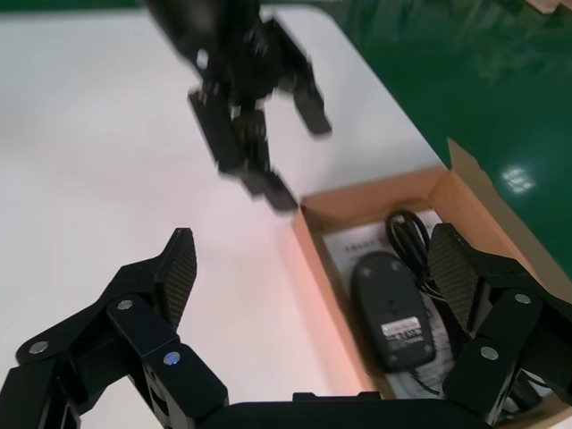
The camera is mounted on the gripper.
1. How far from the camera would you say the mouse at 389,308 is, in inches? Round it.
15 inches
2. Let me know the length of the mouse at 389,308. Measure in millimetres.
115 millimetres
